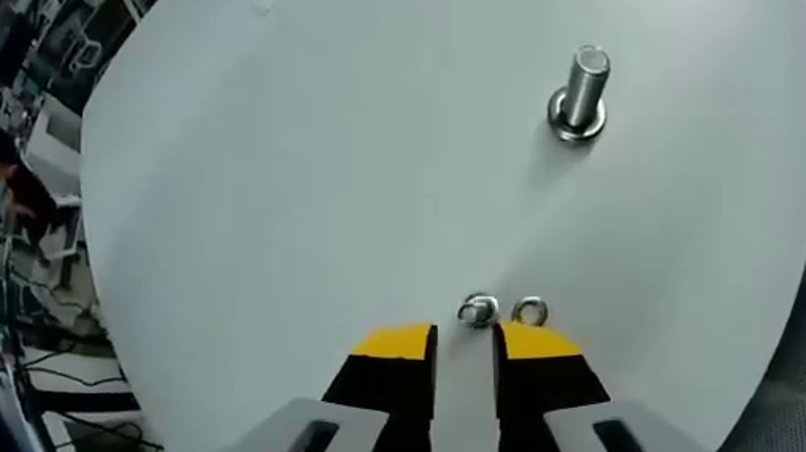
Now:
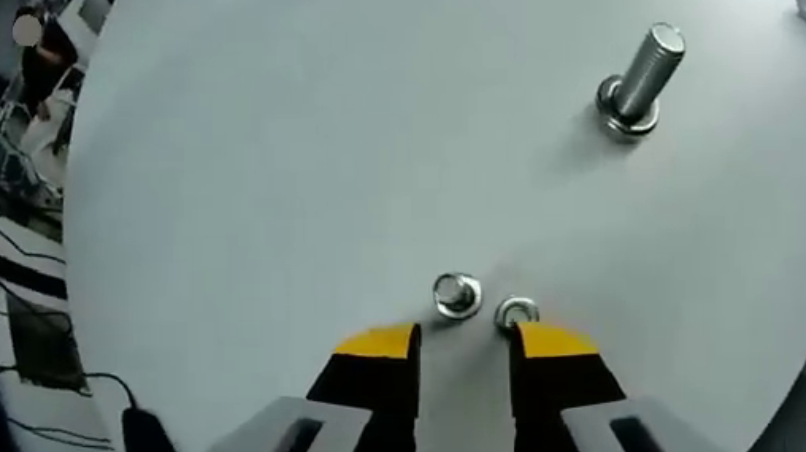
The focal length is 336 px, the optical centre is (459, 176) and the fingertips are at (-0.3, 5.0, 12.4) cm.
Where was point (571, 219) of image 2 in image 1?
[552, 224]
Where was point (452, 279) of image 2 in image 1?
[470, 301]
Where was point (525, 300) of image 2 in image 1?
[534, 298]
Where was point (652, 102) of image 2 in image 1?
[596, 106]
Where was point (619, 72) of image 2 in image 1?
[563, 84]
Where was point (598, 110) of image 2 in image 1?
[551, 125]
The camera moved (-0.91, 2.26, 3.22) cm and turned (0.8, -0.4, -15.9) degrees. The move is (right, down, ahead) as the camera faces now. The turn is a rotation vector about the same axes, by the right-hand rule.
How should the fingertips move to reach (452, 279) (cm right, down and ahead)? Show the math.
Same point in image 1: (470, 301)
Lens distortion: too large to triangulate
Estimated depth ≈ 13.5 cm
Right of the camera ≈ -0.3 cm
Down from the camera ≈ 4.3 cm
Offset = (right, down, depth) − fingertips = (-0.3, 4.3, 13.5) − (-0.3, 5.0, 12.4) = (0.0, -0.7, 1.1) cm
Between the fingers? maybe
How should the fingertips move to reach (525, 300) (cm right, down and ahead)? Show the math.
Same point in image 1: (534, 298)
Lens distortion: too large to triangulate
Estimated depth ≈ 13.6 cm
Right of the camera ≈ 2.9 cm
Down from the camera ≈ 5.3 cm
Offset = (right, down, depth) − fingertips = (2.9, 5.3, 13.6) − (-0.3, 5.0, 12.4) = (3.2, 0.3, 1.2) cm
Between the fingers? maybe
